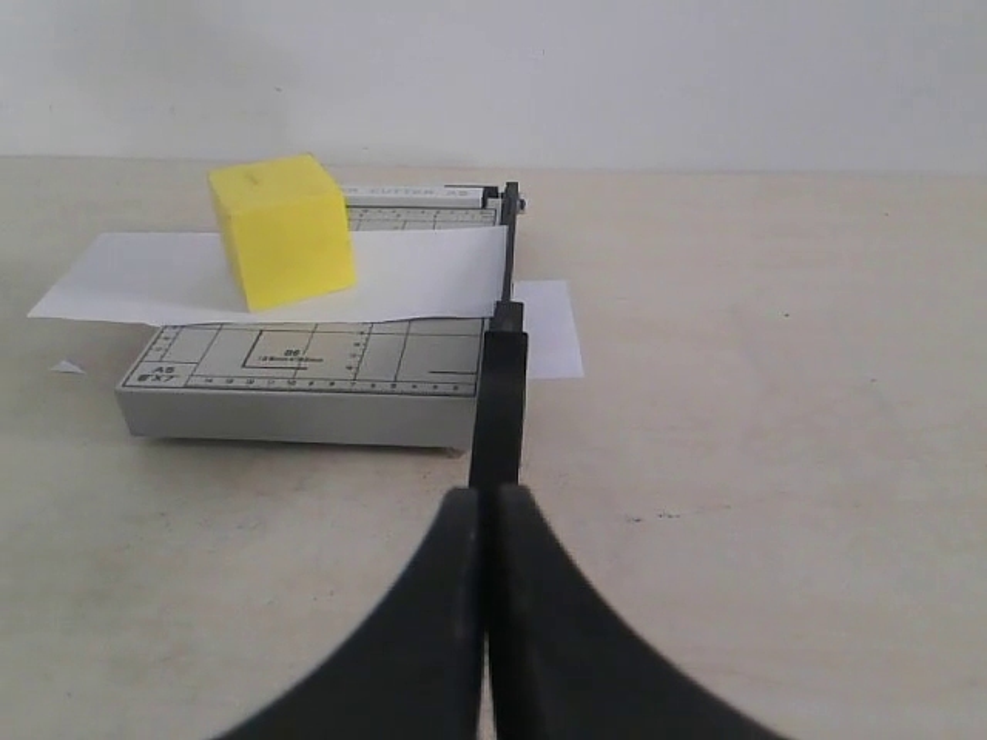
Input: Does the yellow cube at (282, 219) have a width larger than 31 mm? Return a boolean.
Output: True
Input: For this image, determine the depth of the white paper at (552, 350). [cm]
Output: 45.1 cm or so.
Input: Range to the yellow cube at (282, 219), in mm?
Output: I'd say 400 mm.
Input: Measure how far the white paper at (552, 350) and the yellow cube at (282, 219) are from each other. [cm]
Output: That's roughly 17.0 cm.
